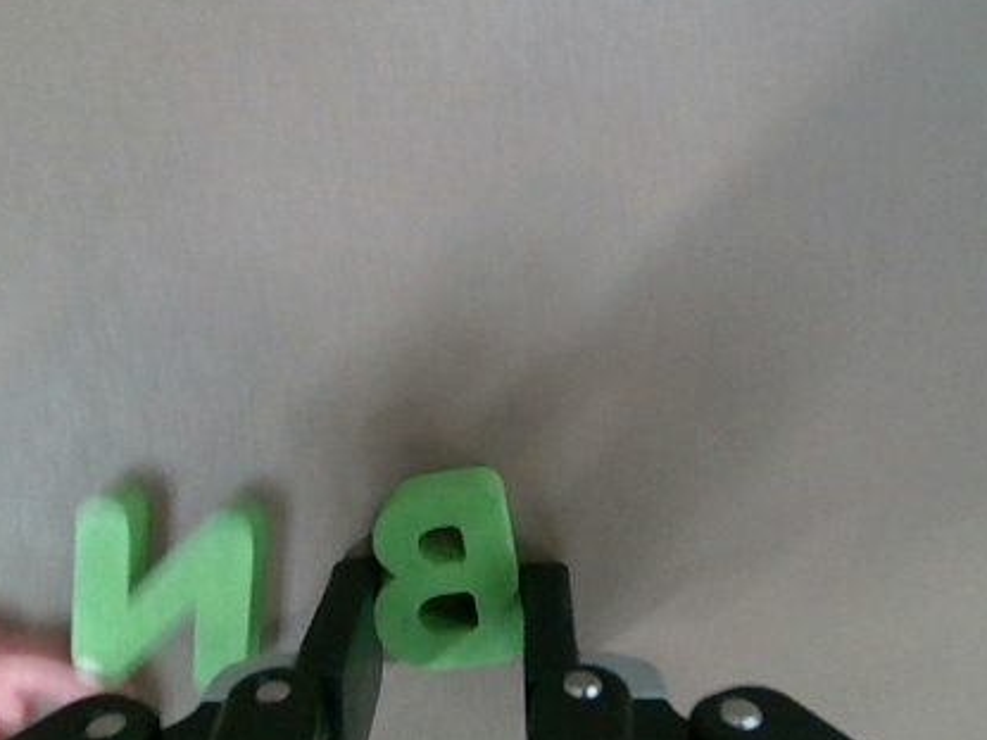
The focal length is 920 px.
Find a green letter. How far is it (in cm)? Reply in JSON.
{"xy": [127, 607], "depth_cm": 15.1}
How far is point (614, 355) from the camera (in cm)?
15.2
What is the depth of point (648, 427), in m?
0.15
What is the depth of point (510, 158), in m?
0.15
